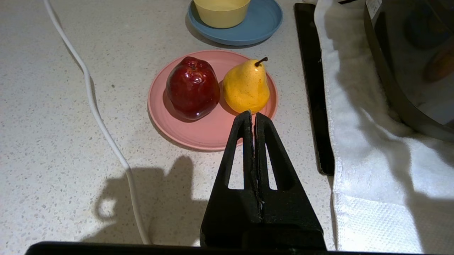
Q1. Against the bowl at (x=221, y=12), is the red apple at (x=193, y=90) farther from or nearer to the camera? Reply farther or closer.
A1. closer

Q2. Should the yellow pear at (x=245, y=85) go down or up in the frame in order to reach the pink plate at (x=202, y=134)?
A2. down

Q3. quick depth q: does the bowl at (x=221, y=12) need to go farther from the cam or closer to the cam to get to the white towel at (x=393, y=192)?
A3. closer

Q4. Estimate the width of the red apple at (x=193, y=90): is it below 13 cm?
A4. yes

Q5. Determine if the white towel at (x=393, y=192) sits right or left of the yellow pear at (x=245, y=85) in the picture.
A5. right

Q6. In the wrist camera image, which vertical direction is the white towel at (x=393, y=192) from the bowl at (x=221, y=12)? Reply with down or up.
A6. down

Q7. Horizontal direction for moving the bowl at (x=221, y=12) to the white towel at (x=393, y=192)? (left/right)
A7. right

